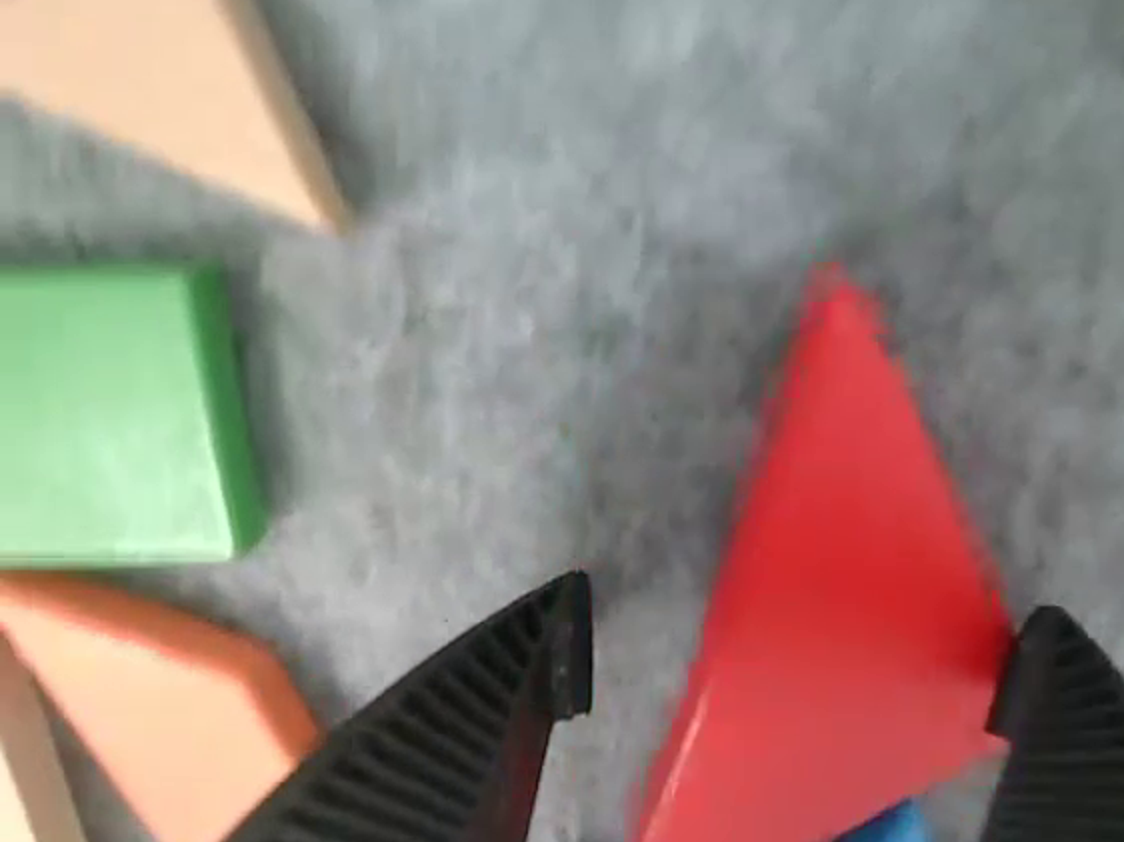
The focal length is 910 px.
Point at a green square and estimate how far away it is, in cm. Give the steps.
Pixel: (127, 461)
Edge pixels: (133, 267), (133, 565)
Apparent span = 565 − 267 = 298 px
Physical span ≈ 3.5 cm
Depth = focal length × physical span ÷ apparent span = 910 × 3.5 ÷ 298 = 10.7 cm
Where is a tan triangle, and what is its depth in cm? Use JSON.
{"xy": [167, 67], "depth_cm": 8.8}
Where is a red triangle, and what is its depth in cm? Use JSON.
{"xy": [855, 637], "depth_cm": 11.4}
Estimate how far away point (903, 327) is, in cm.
10.1
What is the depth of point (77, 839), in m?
0.13
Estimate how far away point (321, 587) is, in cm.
11.7
